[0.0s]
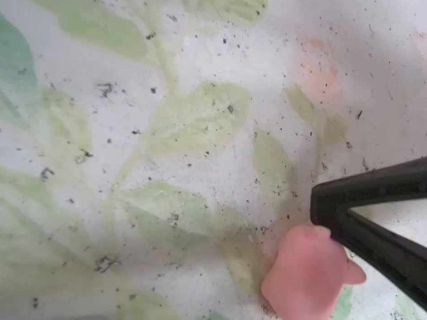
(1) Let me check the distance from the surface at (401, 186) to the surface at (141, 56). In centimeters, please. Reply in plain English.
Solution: They're about 11.2 cm apart.
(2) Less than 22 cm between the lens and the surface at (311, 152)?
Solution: Yep
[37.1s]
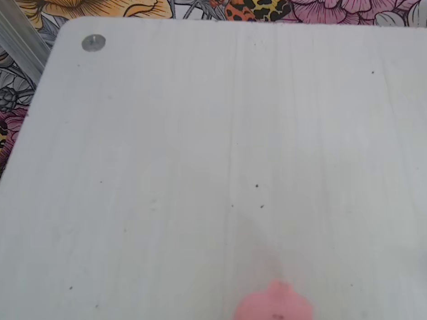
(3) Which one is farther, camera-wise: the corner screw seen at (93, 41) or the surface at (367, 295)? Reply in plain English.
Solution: The corner screw seen at (93, 41) lies farther out.
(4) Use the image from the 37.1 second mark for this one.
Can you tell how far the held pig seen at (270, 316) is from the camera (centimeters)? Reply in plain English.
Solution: Somewhere near 8.4 cm.
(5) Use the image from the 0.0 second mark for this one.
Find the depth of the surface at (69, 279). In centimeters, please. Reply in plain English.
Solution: About 10.2 cm from the camera.
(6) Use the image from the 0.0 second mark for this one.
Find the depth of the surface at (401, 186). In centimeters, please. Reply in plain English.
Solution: 10.0 cm, roughly.
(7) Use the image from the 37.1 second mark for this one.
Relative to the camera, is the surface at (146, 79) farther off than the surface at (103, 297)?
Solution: Yep
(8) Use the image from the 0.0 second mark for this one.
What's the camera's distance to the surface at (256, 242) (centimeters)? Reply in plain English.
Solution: About 13.5 cm.
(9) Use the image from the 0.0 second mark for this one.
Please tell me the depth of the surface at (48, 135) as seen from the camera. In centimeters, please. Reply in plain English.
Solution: 11.1 cm.
